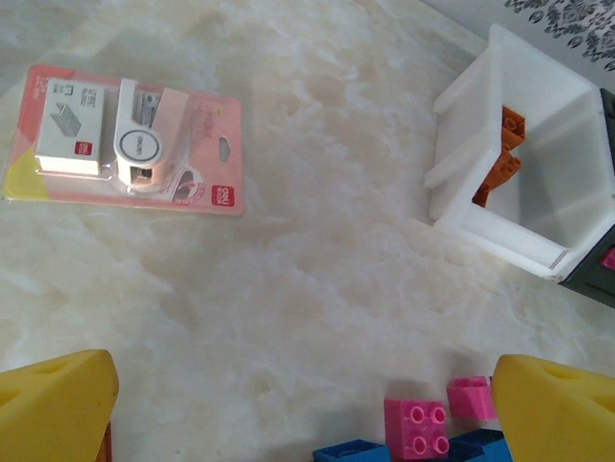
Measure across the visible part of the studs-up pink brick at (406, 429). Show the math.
Physical span: about 3.6 cm
Opposite edges: (385, 429), (445, 429)
Apparent span = 445 - 385 = 60 px
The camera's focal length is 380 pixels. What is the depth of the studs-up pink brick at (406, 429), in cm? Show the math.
Depth = focal length * physical span / apparent span = 380 * 3.6 / 60 = 22.8 cm
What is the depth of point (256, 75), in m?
0.305
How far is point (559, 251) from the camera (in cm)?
29.1
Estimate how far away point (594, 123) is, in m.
0.318
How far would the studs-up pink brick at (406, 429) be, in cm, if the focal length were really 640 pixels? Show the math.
Depth = focal length * physical span / apparent span = 640 * 3.6 / 60 = 38.4 cm
